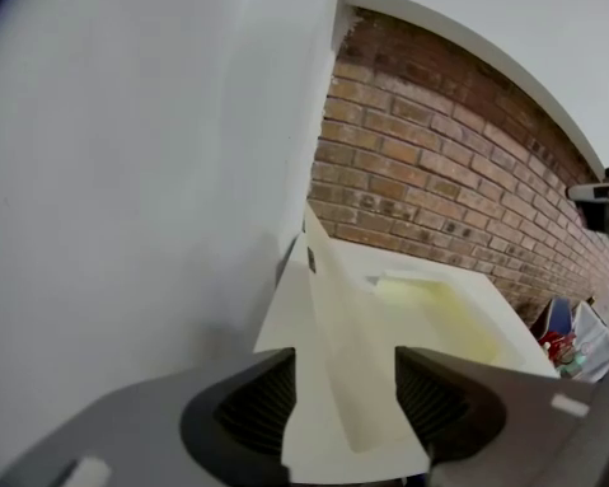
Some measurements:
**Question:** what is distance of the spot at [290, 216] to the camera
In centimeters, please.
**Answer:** 50.2

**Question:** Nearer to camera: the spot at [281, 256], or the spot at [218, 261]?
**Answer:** spot at [218, 261]

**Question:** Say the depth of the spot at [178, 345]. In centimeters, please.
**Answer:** 21.3

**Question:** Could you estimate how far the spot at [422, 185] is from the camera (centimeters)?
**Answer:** 50.5

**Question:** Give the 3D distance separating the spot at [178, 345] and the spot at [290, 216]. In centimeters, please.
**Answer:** 37.1

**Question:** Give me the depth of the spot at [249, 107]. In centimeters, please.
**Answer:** 25.3

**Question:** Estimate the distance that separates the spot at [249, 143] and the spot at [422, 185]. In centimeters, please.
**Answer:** 49.7

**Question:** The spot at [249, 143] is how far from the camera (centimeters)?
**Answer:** 28.1

